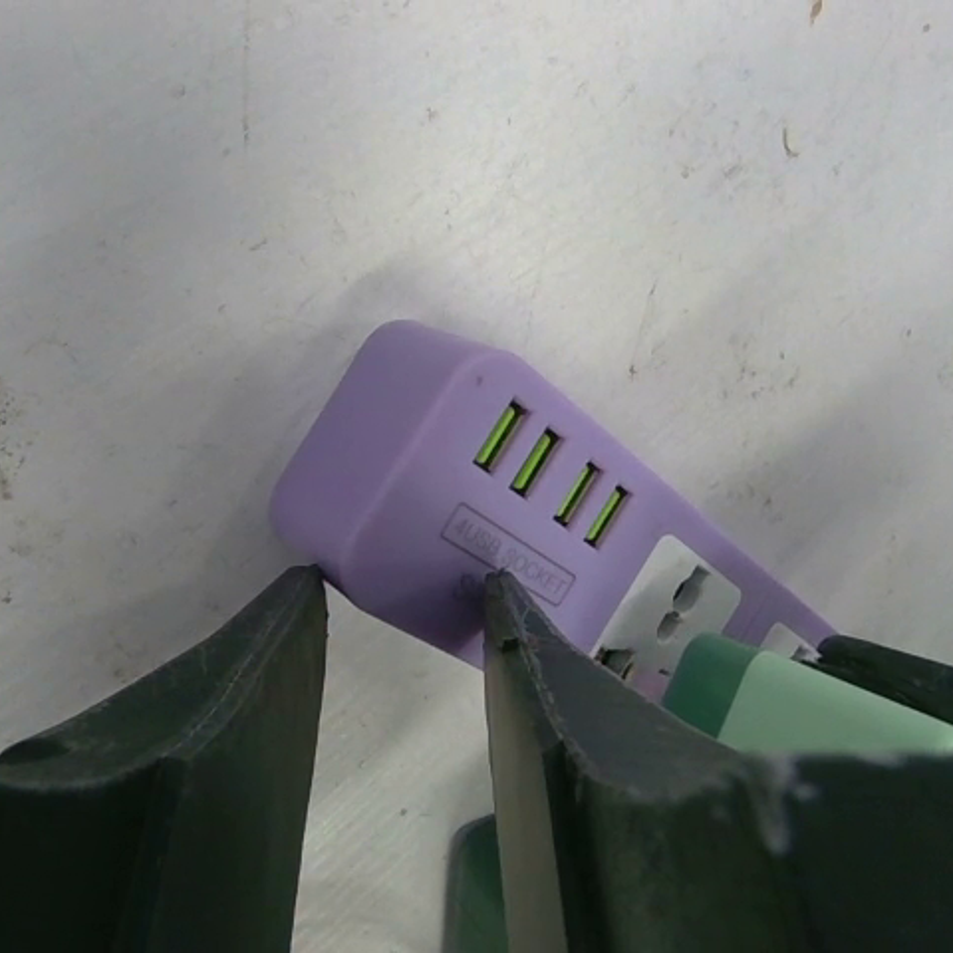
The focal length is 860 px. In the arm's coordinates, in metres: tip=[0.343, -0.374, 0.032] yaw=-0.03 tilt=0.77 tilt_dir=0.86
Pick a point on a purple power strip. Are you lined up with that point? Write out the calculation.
Purple power strip: pixel (408, 517)
Going straight down, the gripper lands at: (400, 584)
Gap right in the picture ≈ -0.002 m
Gap up in the picture ≈ 0.015 m
Picture right, in the arm's axes = (cos(yaw), sin(yaw)) = (cos(-0.03), sin(-0.03)) = (1.000, -0.030)
Picture up, in the arm's axes = (-sin(yaw), cos(yaw)) = (0.030, 1.000)
Move = gap right · picture right + gap up · picture up = -0.002 · (1.000, -0.030) + 0.015 · (0.030, 1.000) = (-0.002, 0.015) m
New position = tip + move = (0.343, -0.374) + (-0.002, 0.015) = (0.341, -0.359) m
Distance to move = √((-0.002)² + 0.015²) = 0.015 m
Lined up (within 0.02 m)? 0.015 < 0.02, so yes
